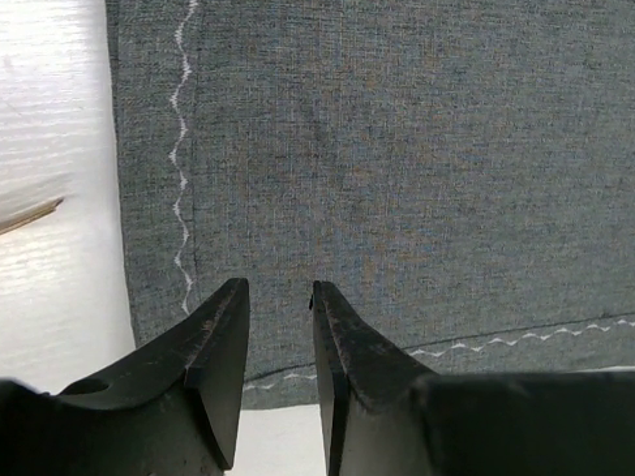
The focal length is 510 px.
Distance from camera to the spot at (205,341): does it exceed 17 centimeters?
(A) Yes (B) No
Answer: (B)
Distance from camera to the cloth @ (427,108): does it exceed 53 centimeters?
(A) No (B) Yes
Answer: (A)
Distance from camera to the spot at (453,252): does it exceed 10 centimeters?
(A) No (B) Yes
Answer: (B)
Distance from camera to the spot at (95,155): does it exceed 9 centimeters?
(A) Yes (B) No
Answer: (A)
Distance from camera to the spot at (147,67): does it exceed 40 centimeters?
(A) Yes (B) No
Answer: (B)
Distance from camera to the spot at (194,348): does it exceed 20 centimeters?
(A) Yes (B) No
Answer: (B)
